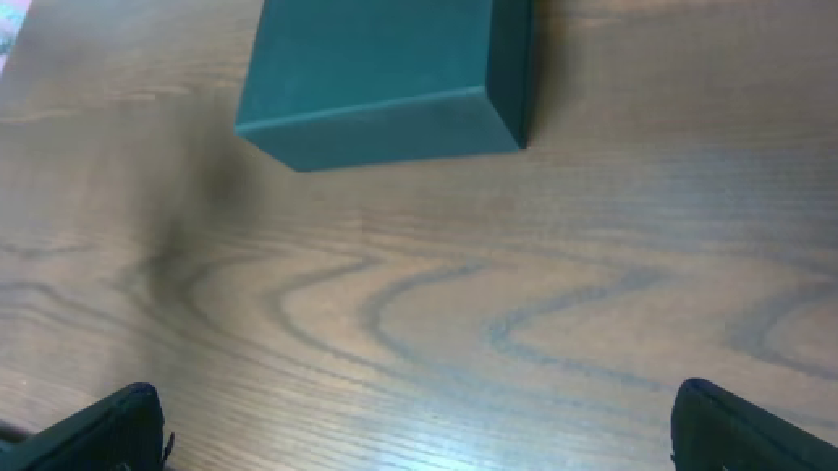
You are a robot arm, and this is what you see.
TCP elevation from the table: 9 inches.
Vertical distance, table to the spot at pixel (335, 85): 3 inches.
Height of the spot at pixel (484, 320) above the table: 0 inches.
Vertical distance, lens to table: 13 inches.
